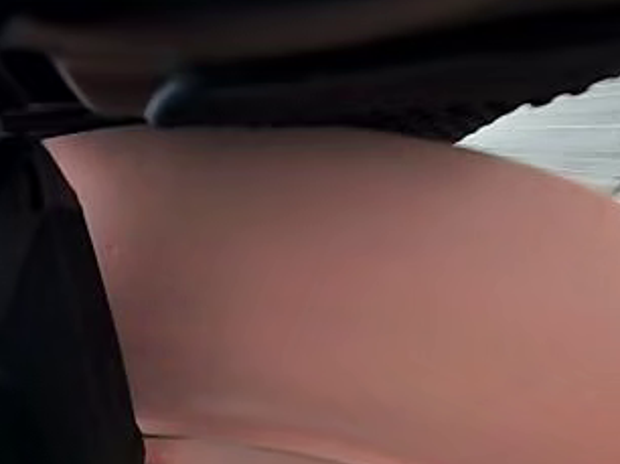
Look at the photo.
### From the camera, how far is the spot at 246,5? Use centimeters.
Approx. 5.0 cm.

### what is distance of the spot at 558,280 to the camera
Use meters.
Approx. 0.087 m.

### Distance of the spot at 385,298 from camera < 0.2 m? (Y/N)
Y.

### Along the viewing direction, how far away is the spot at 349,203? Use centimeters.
Approx. 8.1 cm.

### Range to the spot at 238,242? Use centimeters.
Approx. 7.8 cm.

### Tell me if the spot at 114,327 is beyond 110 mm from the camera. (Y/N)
N.

